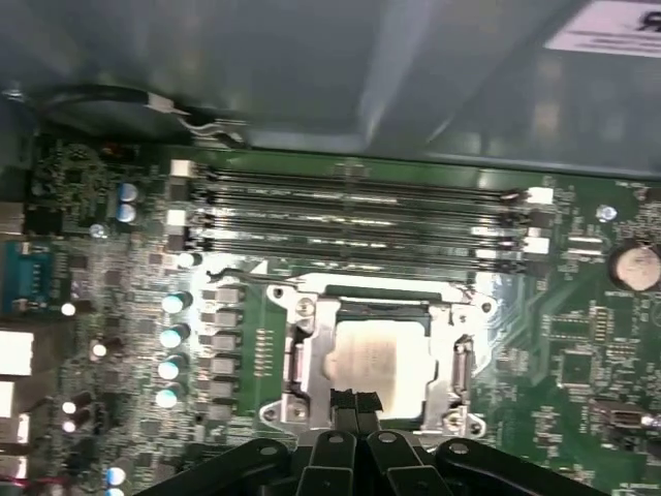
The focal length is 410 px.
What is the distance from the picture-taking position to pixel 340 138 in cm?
17.2

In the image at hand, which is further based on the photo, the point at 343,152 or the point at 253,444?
the point at 343,152

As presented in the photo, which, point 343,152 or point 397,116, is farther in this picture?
point 343,152

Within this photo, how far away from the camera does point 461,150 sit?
0.169 meters

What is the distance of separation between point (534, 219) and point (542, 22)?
111mm

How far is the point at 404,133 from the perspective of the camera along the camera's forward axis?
0.151 meters

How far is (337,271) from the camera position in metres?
0.185

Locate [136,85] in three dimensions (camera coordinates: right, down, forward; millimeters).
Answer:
(-62, -54, 130)

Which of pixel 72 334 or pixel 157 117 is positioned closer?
pixel 157 117

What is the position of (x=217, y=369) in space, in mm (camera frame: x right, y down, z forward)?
(-50, 51, 180)

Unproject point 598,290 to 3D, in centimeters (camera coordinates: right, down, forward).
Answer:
(12.5, 1.8, 18.9)

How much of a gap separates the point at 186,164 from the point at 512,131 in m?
0.125

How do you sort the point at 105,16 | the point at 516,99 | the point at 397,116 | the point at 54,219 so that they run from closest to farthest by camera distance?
the point at 105,16
the point at 516,99
the point at 397,116
the point at 54,219

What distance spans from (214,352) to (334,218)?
0.081 metres

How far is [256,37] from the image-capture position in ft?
0.316

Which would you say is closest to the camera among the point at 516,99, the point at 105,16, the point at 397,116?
the point at 105,16

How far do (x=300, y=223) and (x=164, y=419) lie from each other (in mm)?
109

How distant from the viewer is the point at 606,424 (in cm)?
19.0

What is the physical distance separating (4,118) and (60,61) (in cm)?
3.9

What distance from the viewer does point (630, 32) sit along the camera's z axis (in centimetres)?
7.6

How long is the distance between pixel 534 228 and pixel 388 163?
68 millimetres

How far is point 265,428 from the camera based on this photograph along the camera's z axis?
0.187 meters

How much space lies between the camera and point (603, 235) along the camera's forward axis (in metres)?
0.188
